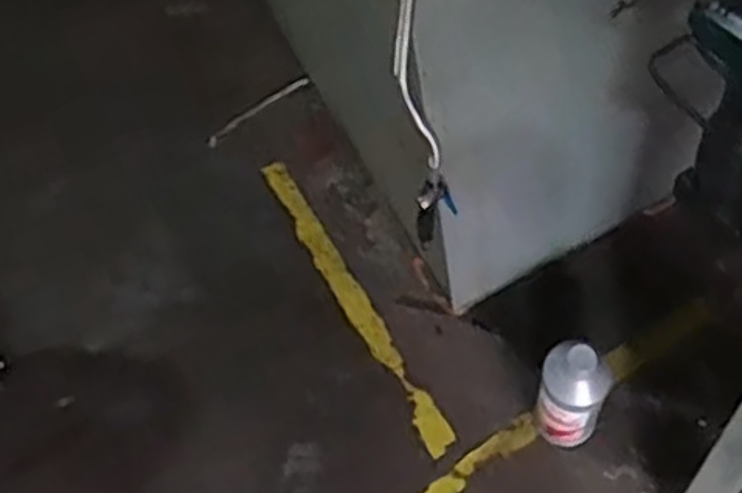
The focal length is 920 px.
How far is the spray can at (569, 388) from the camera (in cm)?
133.7
